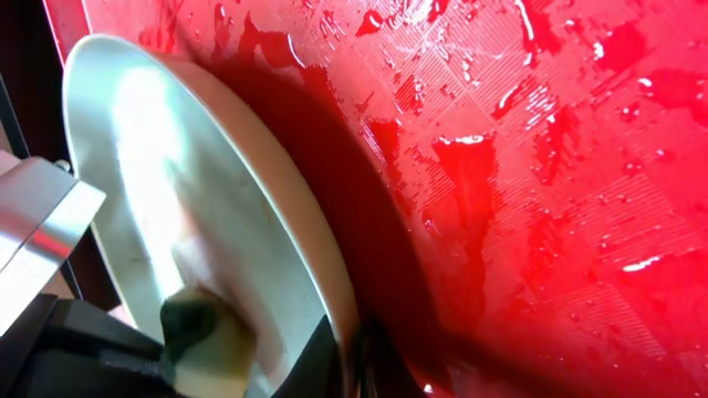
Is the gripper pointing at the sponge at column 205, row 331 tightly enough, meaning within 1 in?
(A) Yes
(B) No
(B) No
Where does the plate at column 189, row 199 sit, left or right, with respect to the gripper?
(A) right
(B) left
(B) left
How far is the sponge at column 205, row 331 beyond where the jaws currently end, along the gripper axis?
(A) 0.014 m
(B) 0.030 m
(B) 0.030 m
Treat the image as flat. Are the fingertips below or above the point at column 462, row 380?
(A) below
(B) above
(B) above
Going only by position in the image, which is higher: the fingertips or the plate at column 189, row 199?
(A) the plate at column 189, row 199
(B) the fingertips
(A) the plate at column 189, row 199
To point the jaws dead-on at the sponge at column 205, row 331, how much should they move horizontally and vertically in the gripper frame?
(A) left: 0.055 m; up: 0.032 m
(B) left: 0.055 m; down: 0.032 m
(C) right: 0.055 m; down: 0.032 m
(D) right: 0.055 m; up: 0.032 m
(B) left: 0.055 m; down: 0.032 m
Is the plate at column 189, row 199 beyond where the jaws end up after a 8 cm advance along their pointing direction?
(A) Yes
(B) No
(B) No
